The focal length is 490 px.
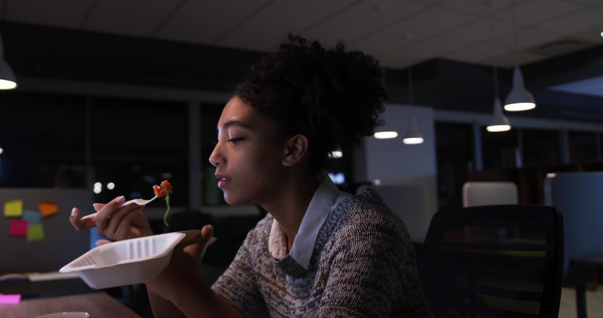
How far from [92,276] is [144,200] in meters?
0.29

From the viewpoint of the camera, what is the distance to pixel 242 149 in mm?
1017

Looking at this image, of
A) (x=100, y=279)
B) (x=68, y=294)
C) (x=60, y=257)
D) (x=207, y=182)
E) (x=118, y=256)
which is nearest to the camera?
(x=100, y=279)

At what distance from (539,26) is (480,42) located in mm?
658

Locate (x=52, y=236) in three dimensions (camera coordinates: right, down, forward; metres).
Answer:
(-1.18, 0.37, 2.31)

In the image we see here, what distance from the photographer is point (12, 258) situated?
7.36ft

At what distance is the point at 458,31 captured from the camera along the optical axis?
5.13m

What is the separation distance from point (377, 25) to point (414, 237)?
222 centimetres

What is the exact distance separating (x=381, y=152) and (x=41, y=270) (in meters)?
5.77

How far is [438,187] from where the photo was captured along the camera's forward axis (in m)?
8.50

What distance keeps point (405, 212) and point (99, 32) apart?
341cm

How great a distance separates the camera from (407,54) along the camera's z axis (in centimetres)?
600

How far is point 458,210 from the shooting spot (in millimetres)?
1241

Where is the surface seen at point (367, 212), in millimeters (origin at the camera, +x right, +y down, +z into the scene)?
(130, 104, 952)

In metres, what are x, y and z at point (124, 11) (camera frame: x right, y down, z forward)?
(-1.56, -1.30, 4.29)

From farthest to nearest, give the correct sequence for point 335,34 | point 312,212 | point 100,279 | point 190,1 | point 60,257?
point 335,34, point 190,1, point 60,257, point 312,212, point 100,279

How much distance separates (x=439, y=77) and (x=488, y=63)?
82 centimetres

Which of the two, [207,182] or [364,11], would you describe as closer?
[364,11]

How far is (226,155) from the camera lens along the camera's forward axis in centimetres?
102

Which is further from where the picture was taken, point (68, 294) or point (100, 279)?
point (68, 294)

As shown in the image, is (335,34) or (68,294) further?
(335,34)

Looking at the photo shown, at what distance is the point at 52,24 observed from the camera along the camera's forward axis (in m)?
4.55

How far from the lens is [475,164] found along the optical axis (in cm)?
874
